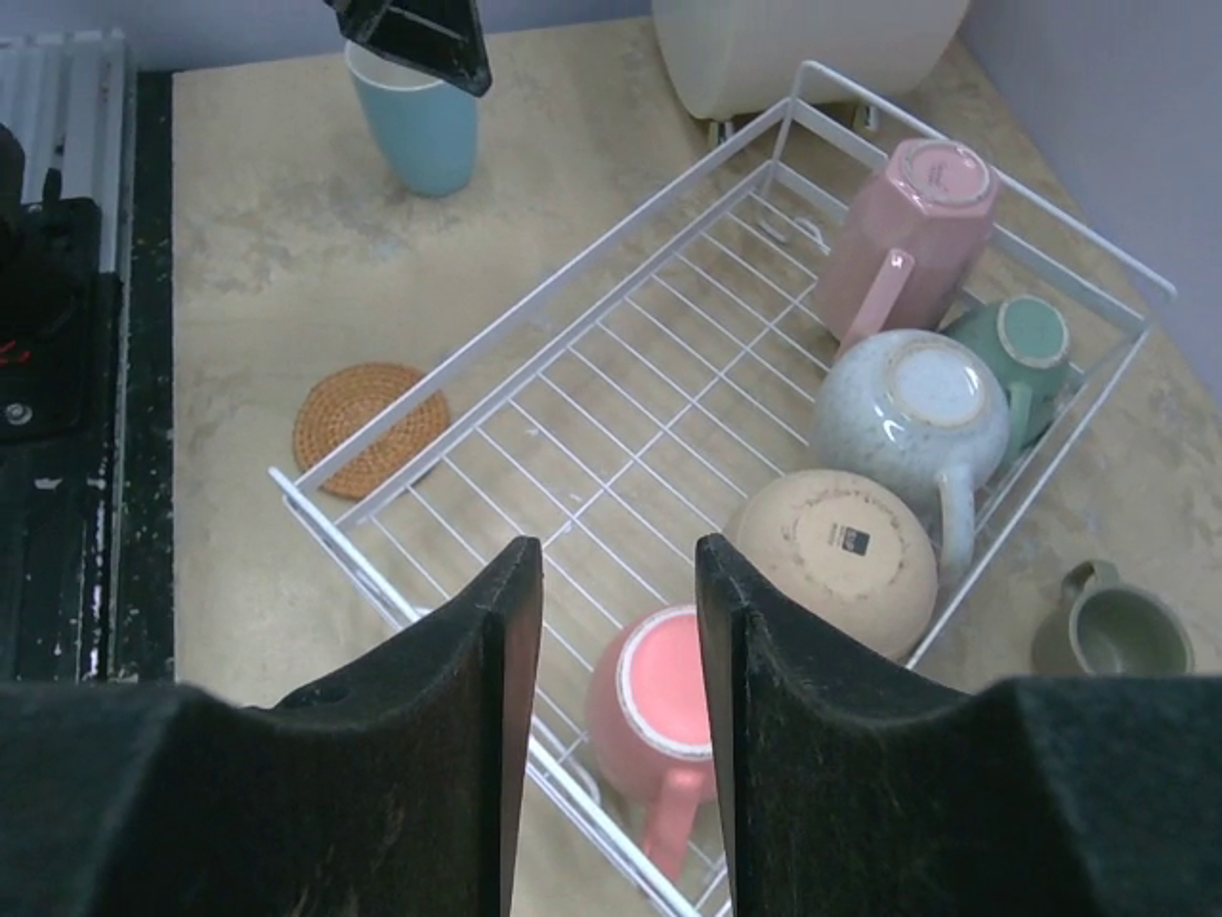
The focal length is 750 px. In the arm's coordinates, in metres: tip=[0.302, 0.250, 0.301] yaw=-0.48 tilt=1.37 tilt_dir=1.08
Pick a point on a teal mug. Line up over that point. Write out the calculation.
Teal mug: at (1020, 335)
Going straight down, the gripper lands at: (602, 695)
Offset right in the image ≈ 0.229 m
Offset up in the image ≈ 0.199 m
Image right, in the arm's axes = (cos(yaw), sin(yaw)) = (cos(-0.48), sin(-0.48)) = (0.887, -0.462)
Image up, in the arm's axes = (-sin(yaw), cos(yaw)) = (0.462, 0.887)
Move = offset right × image right + offset up × image up = 0.229 × (0.887, -0.462) + 0.199 × (0.462, 0.887) = (0.295, 0.071) m
Goal = tip + move = (0.302, 0.250) + (0.295, 0.071) = (0.597, 0.321) m
Distance to move = √(0.295² + 0.071²) = 0.303 m
Lined up before the move (within 0.02 m)? 0.303 ≥ 0.02, so no
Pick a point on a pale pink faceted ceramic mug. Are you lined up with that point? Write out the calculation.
Pale pink faceted ceramic mug: at (919, 228)
Going straight down, the gripper lands at: (602, 695)
Offset right in the image ≈ 0.163 m
Offset up in the image ≈ 0.236 m
Image right, in the arm's axes = (cos(yaw), sin(yaw)) = (cos(-0.48), sin(-0.48)) = (0.887, -0.462)
Image up, in the arm's axes = (-sin(yaw), cos(yaw)) = (0.462, 0.887)
Move = offset right × image right + offset up × image up = 0.163 × (0.887, -0.462) + 0.236 × (0.462, 0.887) = (0.254, 0.134) m
Goal = tip + move = (0.302, 0.250) + (0.254, 0.134) = (0.556, 0.384) m
Distance to move = √(0.254² + 0.134²) = 0.287 m
Lined up (within 0.02 m)? 0.287 ≥ 0.02, so no
